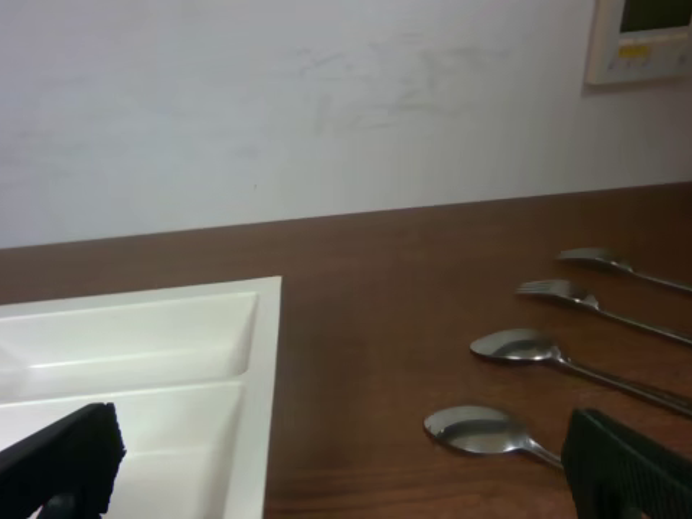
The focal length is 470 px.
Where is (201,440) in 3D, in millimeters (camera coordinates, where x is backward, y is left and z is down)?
(-311, 97, 121)

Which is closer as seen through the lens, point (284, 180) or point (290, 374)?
point (290, 374)

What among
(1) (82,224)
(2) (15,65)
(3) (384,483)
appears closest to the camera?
(3) (384,483)

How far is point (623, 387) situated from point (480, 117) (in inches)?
14.70

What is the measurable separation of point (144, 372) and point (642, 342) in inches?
15.83

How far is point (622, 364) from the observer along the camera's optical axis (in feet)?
1.160

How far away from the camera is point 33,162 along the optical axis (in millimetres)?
573

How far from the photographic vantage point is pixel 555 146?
0.614 meters

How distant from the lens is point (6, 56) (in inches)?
20.42

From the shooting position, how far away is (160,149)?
0.578m

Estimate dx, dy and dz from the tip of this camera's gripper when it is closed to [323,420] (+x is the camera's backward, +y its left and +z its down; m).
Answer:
(-0.233, 0.014, 0.078)

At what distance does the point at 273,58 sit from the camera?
1.774ft

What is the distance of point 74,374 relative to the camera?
38.6 cm

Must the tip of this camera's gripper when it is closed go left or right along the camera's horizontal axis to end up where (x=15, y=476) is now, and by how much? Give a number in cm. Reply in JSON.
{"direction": "left", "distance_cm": 4.5}

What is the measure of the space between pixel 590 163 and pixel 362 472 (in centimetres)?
53.1

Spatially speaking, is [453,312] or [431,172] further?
[431,172]

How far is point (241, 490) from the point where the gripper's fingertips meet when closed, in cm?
15.5

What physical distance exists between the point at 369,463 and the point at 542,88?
1.636 ft

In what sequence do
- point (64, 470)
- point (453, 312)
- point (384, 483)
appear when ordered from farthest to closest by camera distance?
point (453, 312)
point (384, 483)
point (64, 470)

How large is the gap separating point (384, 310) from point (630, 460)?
0.363m

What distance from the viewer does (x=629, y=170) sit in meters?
0.636

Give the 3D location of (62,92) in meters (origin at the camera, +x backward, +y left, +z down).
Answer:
(-0.540, 0.334, -0.196)

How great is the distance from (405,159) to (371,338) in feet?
0.944

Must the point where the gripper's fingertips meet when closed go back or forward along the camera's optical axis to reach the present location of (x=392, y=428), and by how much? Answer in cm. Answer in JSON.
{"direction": "forward", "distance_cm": 22.3}

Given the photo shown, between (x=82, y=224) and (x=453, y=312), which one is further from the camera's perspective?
(x=82, y=224)

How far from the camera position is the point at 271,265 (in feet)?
1.724

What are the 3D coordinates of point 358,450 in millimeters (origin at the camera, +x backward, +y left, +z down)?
(-304, -8, 124)
